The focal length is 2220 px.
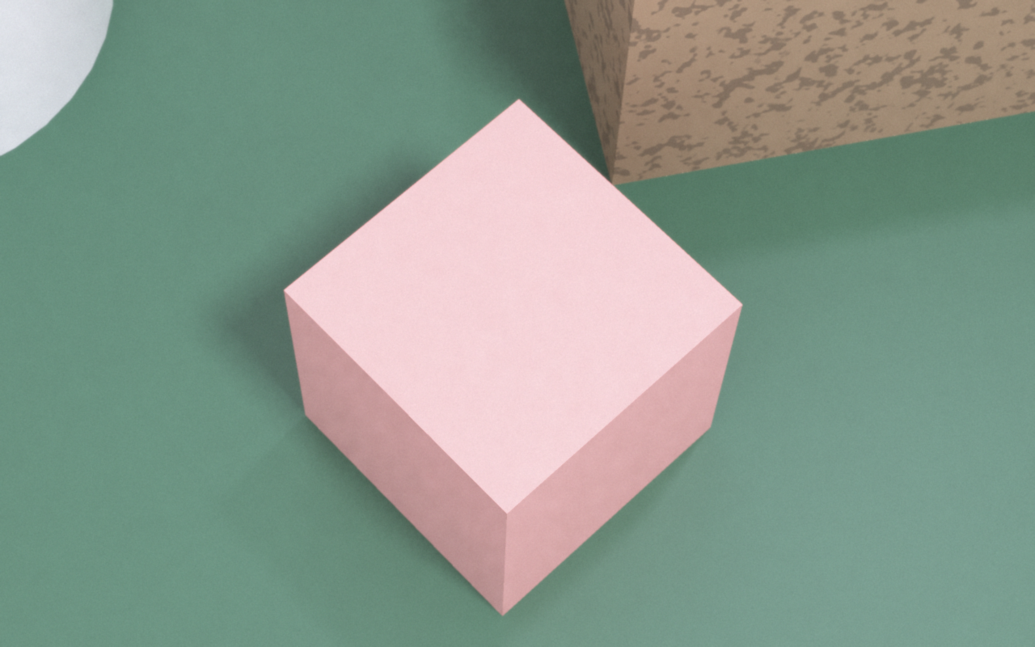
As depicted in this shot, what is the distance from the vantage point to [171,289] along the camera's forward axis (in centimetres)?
39.9

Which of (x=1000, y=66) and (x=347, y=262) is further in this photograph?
(x=1000, y=66)

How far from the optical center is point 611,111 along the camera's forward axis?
1.295 feet

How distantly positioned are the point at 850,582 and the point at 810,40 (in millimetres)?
93

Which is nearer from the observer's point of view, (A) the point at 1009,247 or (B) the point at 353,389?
(B) the point at 353,389

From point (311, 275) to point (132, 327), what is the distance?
0.208 ft

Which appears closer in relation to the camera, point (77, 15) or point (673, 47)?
point (673, 47)

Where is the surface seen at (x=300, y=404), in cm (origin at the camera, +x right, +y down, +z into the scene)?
(-3.8, 1.4, 39.0)

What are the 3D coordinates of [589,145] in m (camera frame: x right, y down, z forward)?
(0.013, -0.033, 0.413)

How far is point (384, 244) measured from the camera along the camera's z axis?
1.138 ft

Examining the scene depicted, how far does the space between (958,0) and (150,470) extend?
160 millimetres

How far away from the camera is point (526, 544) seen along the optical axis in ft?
1.152

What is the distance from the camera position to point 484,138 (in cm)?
35.5

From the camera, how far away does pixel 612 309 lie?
0.343 metres

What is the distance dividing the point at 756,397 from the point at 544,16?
0.286ft

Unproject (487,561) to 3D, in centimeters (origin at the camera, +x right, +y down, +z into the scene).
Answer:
(-0.5, 3.8, 35.7)

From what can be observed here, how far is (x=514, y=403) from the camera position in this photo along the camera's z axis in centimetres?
33.6

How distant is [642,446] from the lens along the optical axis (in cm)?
36.2

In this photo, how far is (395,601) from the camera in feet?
1.230

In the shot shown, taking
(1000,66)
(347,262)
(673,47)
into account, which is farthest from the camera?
(1000,66)

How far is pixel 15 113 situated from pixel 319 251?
0.060 m

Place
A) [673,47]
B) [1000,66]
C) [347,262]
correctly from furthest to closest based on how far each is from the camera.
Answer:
[1000,66], [673,47], [347,262]

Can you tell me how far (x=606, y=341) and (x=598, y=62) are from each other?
0.077 m
